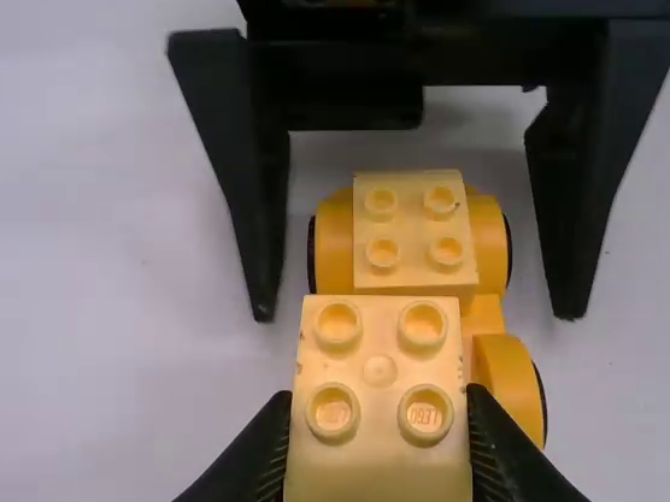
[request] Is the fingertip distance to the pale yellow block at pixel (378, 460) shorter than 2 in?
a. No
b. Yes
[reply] b
